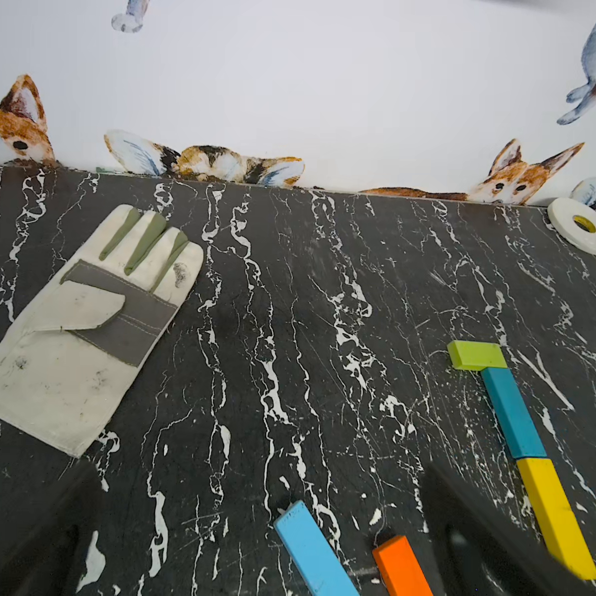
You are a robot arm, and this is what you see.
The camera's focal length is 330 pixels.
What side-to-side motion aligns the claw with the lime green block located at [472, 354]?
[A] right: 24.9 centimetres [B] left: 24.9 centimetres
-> A
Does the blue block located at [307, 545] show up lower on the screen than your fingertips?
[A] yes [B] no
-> A
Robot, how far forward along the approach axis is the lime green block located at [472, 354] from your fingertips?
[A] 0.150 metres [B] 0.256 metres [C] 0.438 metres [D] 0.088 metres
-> B
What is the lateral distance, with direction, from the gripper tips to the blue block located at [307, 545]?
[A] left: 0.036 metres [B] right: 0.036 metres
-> B
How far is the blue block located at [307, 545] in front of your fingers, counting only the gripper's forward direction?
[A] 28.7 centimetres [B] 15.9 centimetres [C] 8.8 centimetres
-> C
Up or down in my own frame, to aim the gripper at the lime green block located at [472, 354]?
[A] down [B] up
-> A
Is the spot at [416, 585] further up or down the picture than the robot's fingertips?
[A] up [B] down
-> B
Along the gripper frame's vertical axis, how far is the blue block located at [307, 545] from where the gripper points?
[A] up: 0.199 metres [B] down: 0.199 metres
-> B
